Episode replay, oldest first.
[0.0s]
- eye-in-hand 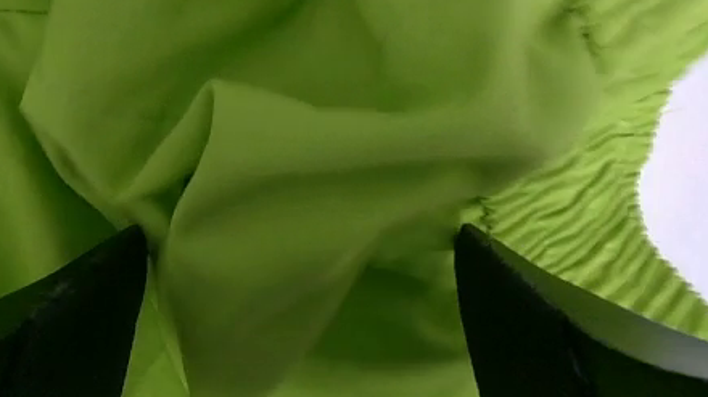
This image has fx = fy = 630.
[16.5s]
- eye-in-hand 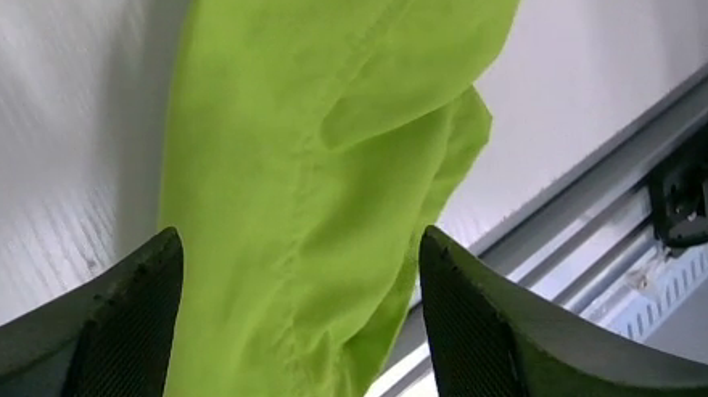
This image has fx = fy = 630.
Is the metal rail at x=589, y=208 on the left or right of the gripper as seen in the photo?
right
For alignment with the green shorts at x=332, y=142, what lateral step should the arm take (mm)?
13 right
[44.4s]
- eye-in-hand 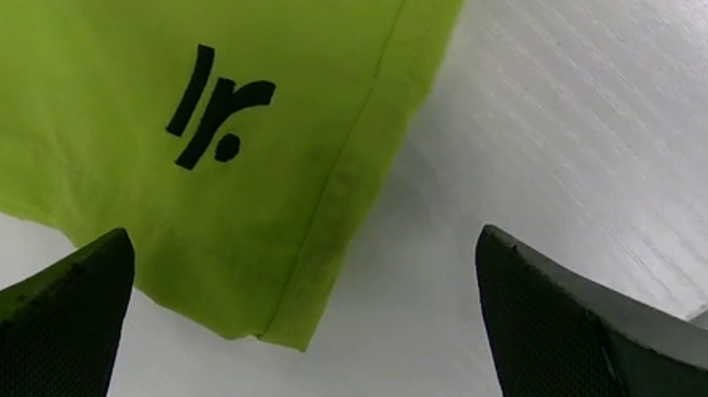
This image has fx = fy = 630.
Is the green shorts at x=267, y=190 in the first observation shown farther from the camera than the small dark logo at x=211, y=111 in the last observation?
No
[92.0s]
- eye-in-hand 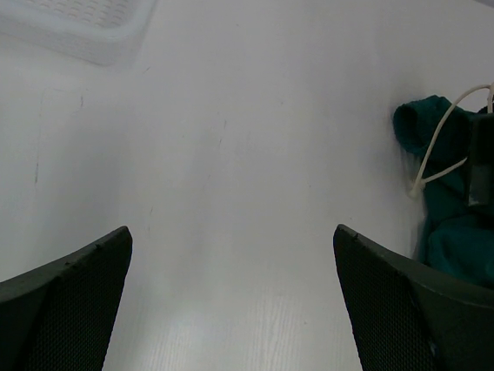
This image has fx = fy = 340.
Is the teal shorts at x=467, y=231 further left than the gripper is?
No
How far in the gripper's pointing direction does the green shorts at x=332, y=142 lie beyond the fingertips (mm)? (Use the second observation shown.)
82
